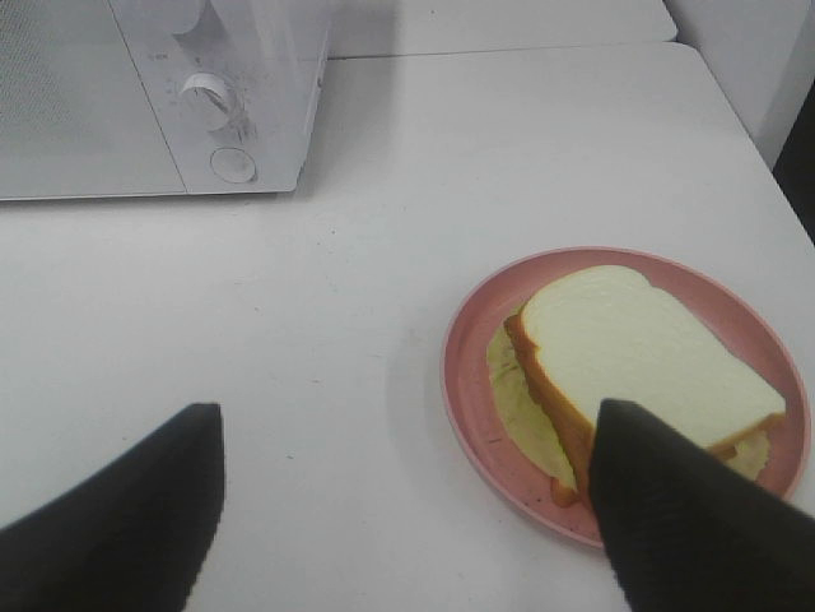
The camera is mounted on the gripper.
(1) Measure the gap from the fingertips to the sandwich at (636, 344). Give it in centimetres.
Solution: 27.3 cm.
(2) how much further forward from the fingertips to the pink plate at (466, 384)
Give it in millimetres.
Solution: 246 mm.
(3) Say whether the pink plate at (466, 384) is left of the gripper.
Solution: No.
